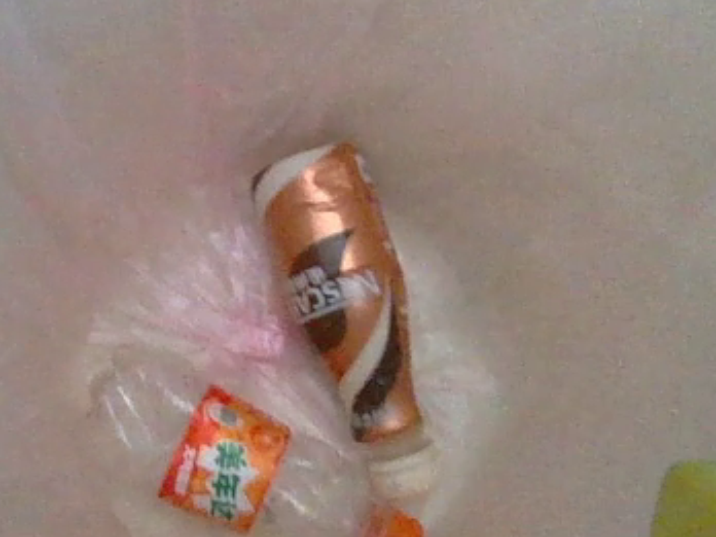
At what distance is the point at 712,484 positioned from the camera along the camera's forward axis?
92 mm

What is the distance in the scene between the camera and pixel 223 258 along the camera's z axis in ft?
1.24

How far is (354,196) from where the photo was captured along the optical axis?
1.104 feet

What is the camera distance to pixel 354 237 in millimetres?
335

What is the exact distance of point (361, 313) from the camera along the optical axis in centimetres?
33.9

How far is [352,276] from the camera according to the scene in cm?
33.6
